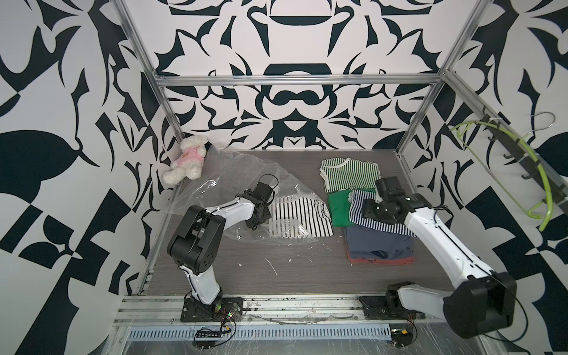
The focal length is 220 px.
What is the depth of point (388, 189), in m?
0.637
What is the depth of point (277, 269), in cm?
84.3
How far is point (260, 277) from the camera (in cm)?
82.3
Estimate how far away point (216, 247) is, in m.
0.505
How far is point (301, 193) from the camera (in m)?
0.925
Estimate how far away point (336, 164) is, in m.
1.131
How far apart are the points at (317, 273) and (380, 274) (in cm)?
23.1
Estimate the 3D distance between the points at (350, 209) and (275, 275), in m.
0.393
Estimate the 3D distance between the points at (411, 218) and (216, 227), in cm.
45.9
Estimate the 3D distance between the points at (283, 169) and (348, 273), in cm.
52.2
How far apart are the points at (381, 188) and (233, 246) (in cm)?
59.8
